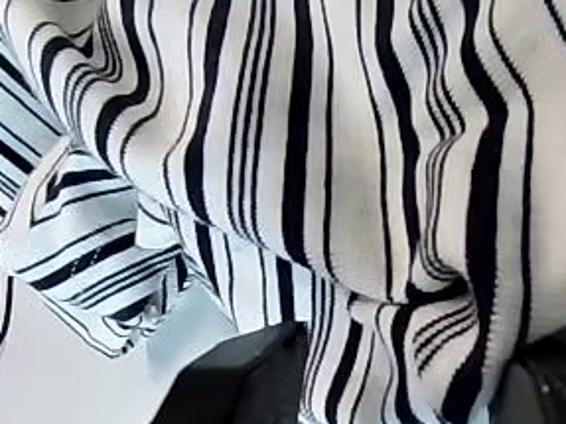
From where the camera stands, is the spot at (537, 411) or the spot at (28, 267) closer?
the spot at (537, 411)

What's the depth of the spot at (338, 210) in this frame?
around 0.118 m

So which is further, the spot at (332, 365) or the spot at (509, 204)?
the spot at (332, 365)

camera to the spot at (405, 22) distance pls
around 0.116 m

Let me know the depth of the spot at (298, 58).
around 0.134 m

